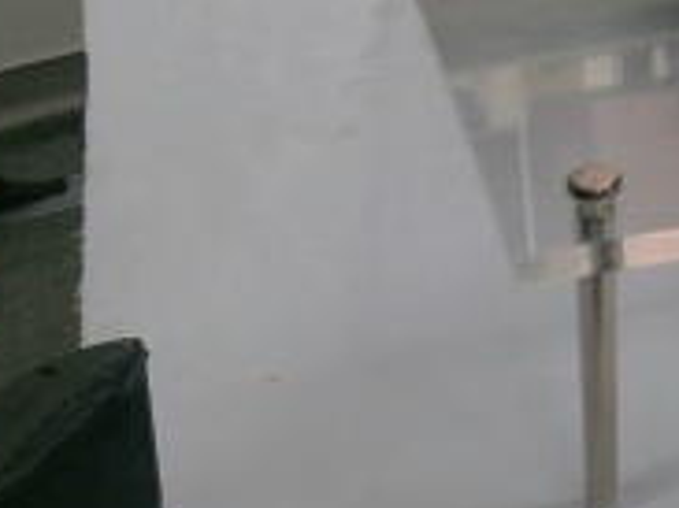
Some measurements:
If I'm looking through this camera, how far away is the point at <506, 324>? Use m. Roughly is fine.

Approx. 0.19 metres

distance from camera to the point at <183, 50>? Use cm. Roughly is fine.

Approx. 31 centimetres

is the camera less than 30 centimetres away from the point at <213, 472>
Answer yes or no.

Yes

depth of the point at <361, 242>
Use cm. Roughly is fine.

Approx. 22 centimetres

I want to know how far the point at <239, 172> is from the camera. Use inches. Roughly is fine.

Approx. 10 inches

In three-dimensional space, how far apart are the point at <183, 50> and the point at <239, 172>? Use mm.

Approx. 83 millimetres

